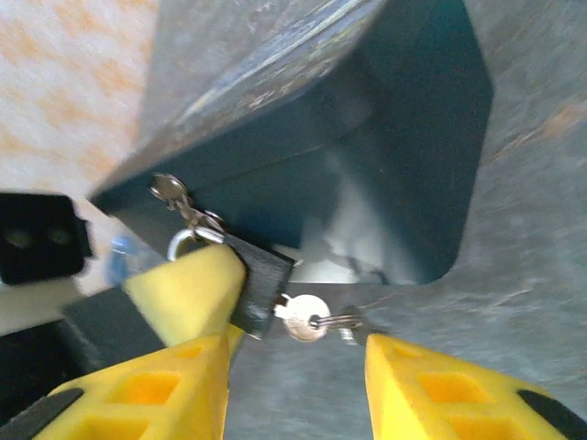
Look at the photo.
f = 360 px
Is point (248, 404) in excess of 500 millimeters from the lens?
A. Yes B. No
B
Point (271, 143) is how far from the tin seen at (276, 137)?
3 millimeters
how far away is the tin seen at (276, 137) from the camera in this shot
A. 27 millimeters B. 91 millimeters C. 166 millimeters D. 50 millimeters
B
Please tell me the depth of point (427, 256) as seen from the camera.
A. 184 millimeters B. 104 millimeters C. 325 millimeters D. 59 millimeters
B
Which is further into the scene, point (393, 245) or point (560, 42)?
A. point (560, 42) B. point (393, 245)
A
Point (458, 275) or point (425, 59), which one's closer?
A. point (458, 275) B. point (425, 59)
B
